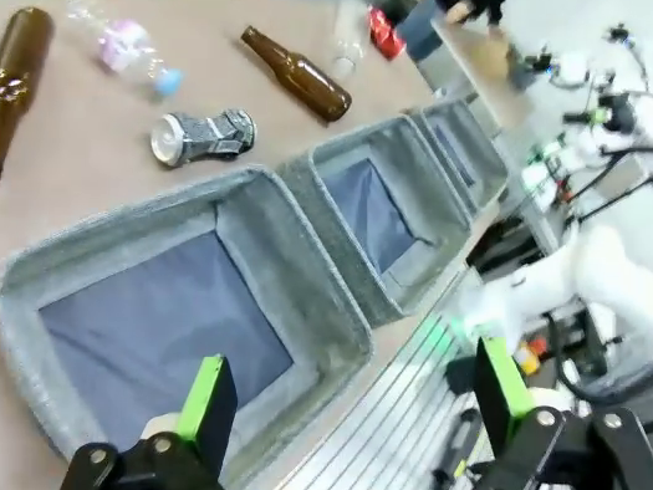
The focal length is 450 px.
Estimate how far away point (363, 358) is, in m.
0.417
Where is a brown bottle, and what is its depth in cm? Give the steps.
Location: (296, 73)
Opposite edges: (282, 86), (306, 58)
Apparent size = √((306 - 282)² + (86 - 58)²) = 37 px
Actual size ≈ 5.3 cm
Distance = focal length × actual size / apparent size = 450 × 5.3 / 37 = 64.5 cm
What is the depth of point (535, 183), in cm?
183.4
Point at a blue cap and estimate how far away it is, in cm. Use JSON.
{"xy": [167, 83], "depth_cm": 46.0}
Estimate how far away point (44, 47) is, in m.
0.360
